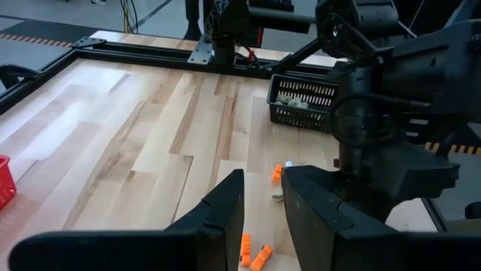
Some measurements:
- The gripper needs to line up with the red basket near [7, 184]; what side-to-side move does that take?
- left 12.1 inches
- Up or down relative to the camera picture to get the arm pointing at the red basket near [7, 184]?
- down
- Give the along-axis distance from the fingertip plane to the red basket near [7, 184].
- 6.6 inches
